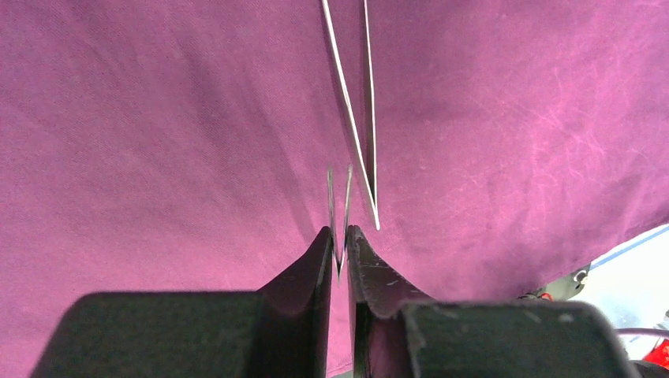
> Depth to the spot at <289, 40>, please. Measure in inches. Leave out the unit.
5.2
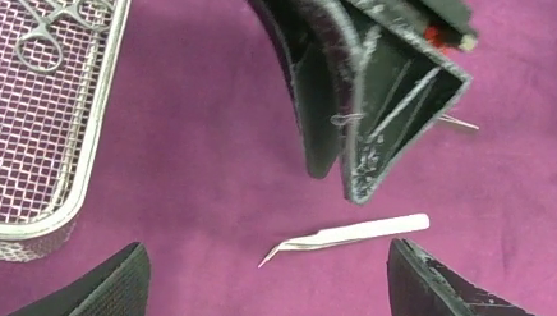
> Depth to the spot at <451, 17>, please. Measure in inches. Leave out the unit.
9.1
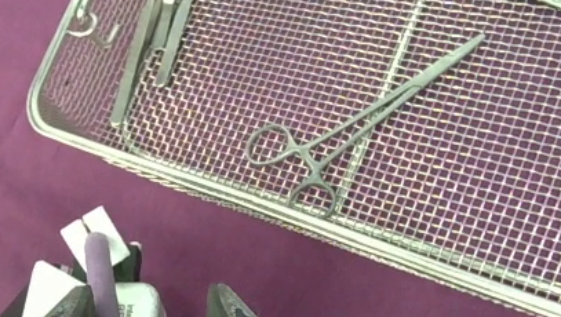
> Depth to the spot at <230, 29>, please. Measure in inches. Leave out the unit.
15.7
